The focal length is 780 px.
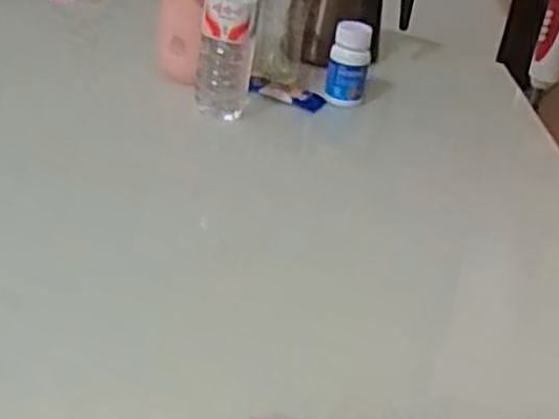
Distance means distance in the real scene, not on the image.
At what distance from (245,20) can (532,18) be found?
3.866ft

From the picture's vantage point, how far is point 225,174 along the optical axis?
1257 mm

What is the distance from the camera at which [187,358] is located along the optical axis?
4.235ft

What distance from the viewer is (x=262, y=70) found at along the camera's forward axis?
3.514 ft

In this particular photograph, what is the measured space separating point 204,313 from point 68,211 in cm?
28.4

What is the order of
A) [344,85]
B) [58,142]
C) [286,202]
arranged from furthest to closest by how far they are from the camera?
[286,202] > [58,142] > [344,85]

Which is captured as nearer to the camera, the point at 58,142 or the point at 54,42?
the point at 58,142

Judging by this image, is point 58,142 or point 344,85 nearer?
point 344,85

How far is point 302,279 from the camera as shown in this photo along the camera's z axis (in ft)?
4.316

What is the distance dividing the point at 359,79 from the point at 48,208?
50.0 centimetres

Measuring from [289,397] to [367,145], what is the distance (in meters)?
0.444

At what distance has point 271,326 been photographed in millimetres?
1327

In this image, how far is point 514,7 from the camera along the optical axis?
73.08 inches

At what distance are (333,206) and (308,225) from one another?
5.2 centimetres

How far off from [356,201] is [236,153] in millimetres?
214

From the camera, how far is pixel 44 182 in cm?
114.7

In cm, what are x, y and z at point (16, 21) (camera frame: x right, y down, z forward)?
(-65.6, -46.9, 192.5)

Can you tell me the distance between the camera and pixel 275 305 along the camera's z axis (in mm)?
1324

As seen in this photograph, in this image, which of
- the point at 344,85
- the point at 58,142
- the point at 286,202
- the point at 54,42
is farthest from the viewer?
the point at 54,42

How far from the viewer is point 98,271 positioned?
4.096 feet

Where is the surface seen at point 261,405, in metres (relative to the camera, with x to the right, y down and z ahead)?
(-0.031, 0.331, 1.321)

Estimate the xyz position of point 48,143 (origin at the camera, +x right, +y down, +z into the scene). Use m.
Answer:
(-0.340, -0.097, 1.142)

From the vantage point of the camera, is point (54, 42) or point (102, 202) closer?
point (102, 202)
